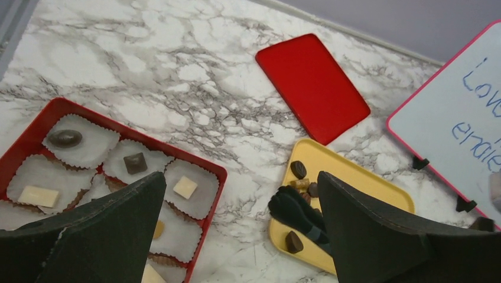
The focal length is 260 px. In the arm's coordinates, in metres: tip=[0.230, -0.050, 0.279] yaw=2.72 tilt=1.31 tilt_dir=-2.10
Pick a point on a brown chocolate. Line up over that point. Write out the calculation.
Brown chocolate: pixel (295, 246)
Going straight down, the gripper lands at: (184, 226)
Gap right in the image ≈ 0.172 m
Gap up in the image ≈ -0.027 m
Image right, in the arm's axes = (cos(yaw), sin(yaw)) = (cos(2.72), sin(2.72)) = (-0.912, 0.409)
Image up, in the arm's axes = (-sin(yaw), cos(yaw)) = (-0.409, -0.912)
Move = gap right × image right + gap up × image up = 0.172 × (-0.912, 0.409) + (-0.027) × (-0.409, -0.912) = (-0.146, 0.095) m
Goal = tip + move = (0.230, -0.050) + (-0.146, 0.095) = (0.084, 0.045) m
Length of the move = √((-0.146)² + 0.095²) = 0.174 m
Lined up before the move (within 0.02 m)? 0.174 ≥ 0.02, so no
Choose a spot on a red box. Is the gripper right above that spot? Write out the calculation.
Red box: pixel (26, 147)
Going straight down, the gripper lands at: (184, 226)
Gap right in the image ≈ -0.203 m
Gap up in the image ≈ 0.084 m
Image right, in the arm's axes = (cos(yaw), sin(yaw)) = (cos(2.72), sin(2.72)) = (-0.912, 0.409)
Image up, in the arm's axes = (-sin(yaw), cos(yaw)) = (-0.409, -0.912)
Move = gap right × image right + gap up × image up = -0.203 × (-0.912, 0.409) + 0.084 × (-0.409, -0.912) = (0.151, -0.160) m
Goal = tip + move = (0.230, -0.050) + (0.151, -0.160) = (0.381, -0.210) m
Length of the move = √(0.151² + (-0.160)²) = 0.220 m
Lined up (within 0.02 m)? 0.220 ≥ 0.02, so no
